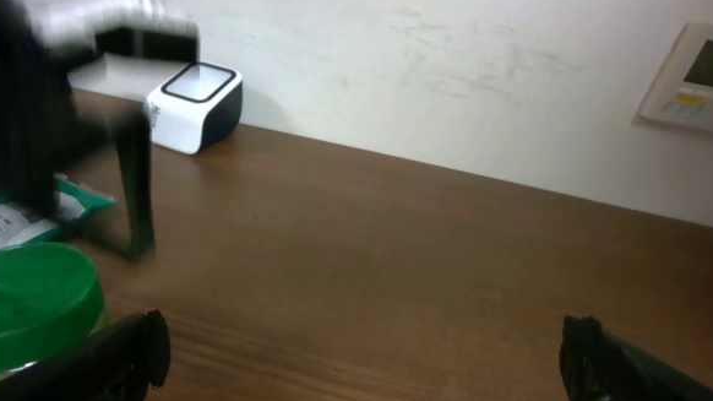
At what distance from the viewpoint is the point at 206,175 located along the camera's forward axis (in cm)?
47.8

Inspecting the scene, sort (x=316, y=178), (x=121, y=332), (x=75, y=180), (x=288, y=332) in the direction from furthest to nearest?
(x=316, y=178), (x=75, y=180), (x=288, y=332), (x=121, y=332)

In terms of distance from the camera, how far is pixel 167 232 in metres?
0.376

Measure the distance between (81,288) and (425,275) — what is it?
28.6 cm

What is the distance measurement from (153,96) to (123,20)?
1.079ft

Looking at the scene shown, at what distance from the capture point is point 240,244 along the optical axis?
382mm

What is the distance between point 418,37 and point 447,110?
0.376ft

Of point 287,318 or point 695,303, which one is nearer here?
point 287,318

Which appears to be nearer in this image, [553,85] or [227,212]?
[227,212]

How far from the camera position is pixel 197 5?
55.5 centimetres

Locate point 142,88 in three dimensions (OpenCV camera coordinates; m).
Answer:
(-0.340, -0.177, 0.623)

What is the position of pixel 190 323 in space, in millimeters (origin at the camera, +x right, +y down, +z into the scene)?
(-123, 91, 294)

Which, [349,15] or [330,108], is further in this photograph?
[330,108]

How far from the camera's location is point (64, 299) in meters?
0.192

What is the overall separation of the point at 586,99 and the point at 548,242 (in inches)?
8.91

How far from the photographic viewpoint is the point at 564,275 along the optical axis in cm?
44.0

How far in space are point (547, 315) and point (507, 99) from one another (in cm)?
32.6

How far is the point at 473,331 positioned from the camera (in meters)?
0.341

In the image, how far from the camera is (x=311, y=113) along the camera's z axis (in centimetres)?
61.4

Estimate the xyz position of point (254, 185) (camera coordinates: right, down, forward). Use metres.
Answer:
(-0.124, -0.018, 0.479)

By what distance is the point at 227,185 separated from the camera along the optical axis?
46.8 centimetres

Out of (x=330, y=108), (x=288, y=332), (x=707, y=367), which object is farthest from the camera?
(x=330, y=108)

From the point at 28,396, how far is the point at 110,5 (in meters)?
0.671
